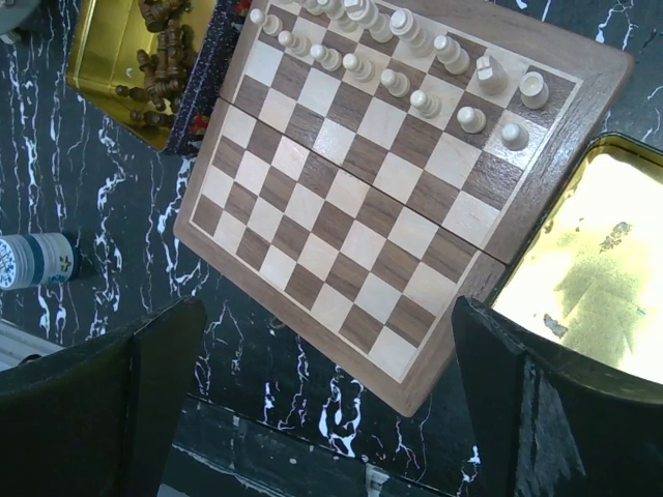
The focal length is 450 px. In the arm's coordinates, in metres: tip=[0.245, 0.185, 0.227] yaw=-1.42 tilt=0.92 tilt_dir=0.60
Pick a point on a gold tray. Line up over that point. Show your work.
Gold tray: pixel (649, 276)
Spot straight below the gripper: (468, 259)
Offset right in the image ≈ 0.109 m
Offset up in the image ≈ -0.009 m
Image right, in the arm's axes = (cos(yaw), sin(yaw)) = (cos(-1.42), sin(-1.42)) = (0.150, -0.989)
Image up, in the arm's axes = (-sin(yaw), cos(yaw)) = (0.989, 0.150)
Move = offset right × image right + offset up × image up = 0.109 × (0.150, -0.989) + (-0.009) × (0.989, 0.150) = (0.007, -0.109) m
Goal = tip + move = (0.245, 0.185) + (0.007, -0.109) = (0.252, 0.076) m
Length of the move = √(0.007² + (-0.109)²) = 0.109 m
Lined up before the move (within 0.02 m)? 0.109 ≥ 0.02, so no
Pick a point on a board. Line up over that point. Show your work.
Board: pixel (362, 209)
Spot straight below the gripper: (468, 259)
Offset right in the image ≈ -0.081 m
Offset up in the image ≈ 0.036 m
Image right, in the arm's axes = (cos(yaw), sin(yaw)) = (cos(-1.42), sin(-1.42)) = (0.150, -0.989)
Image up, in the arm's axes = (-sin(yaw), cos(yaw)) = (0.989, 0.150)
Move = offset right × image right + offset up × image up = -0.081 × (0.150, -0.989) + 0.036 × (0.989, 0.150) = (0.023, 0.086) m
Goal = tip + move = (0.245, 0.185) + (0.023, 0.086) = (0.268, 0.271) m
Length of the move = √(0.023² + 0.086²) = 0.089 m
Lined up before the move (within 0.02 m)? 0.089 ≥ 0.02, so no
